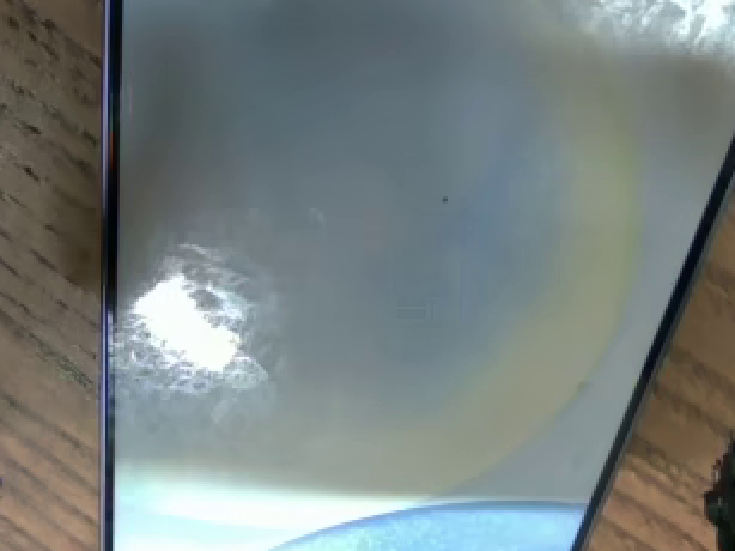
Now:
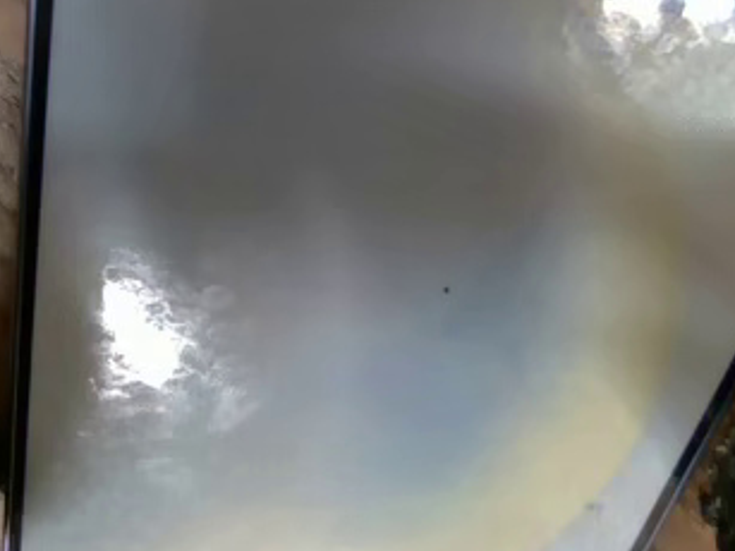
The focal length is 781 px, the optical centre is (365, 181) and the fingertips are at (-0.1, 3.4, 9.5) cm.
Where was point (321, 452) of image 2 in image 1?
[354, 353]
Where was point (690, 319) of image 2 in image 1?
[647, 217]
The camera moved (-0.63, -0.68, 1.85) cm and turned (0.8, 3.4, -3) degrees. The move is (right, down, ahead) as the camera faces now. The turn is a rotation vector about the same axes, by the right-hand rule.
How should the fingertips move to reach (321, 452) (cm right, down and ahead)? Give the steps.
Match in image 1: (354, 353)
Lens distortion: small
Corrected for the turn = (354, 353) rotated by (-0.8, -3.4, 3) degrees = (298, 363)
Shift in y = 363 - 452 = -89 px
Pixels from centre = 363 - 181 = 182 px
Depth = (focal length * move down - pixels from centre * move ahead) / shift = (781 * (-0.68) - 182 * 1.85) / (-89) = (-531.08 - 336.7) / (-89) = -867.78 / (-89) = 9.8 cm
Right of the camera = (x - centre x) * depth / focal length = (321 - 365) * 9.8 / 781 = -0.6 cm
Down from the camera = (y - centre y) * depth / focal length = (452 - 181) * 9.8 / 781 = 3.4 cm
From the fingertips = (right, down, depth) - fingertips = (-0.6, 3.4, 9.8) - (-0.1, 3.4, 9.5) = (-0.5, 0.0, 0.3) cm
Between the fingers? yes
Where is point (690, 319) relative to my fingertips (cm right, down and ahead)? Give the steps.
Match in image 1: (647, 217)
Lens distortion: small
Corrected for the turn = (647, 217) rotated by (-0.8, -3.4, 3) degrees = (593, 240)
Shift in x = 593 - 690 = -97 px
Pixels from centre = 593 - 365 = 228 px
Depth = (focal length * move right - pixels from centre * move ahead) / shift = (781 * (-0.63) - 228 * 1.85) / (-97) = (-492.03 - 421.8) / (-97) = -913.83 / (-97) = 9.4 cm
Right of the camera = (x - centre x) * depth / focal length = (690 - 365) * 9.4 / 781 = 3.9 cm
Down from the camera = (y - centre y) * depth / focal length = (319 - 181) * 9.4 / 781 = 1.7 cm
From the fingertips = (right, down, depth) - fingertips = (3.9, 1.7, 9.4) - (-0.1, 3.4, 9.5) = (4.0, -1.7, -0.1) cm
Between the fingers? maybe
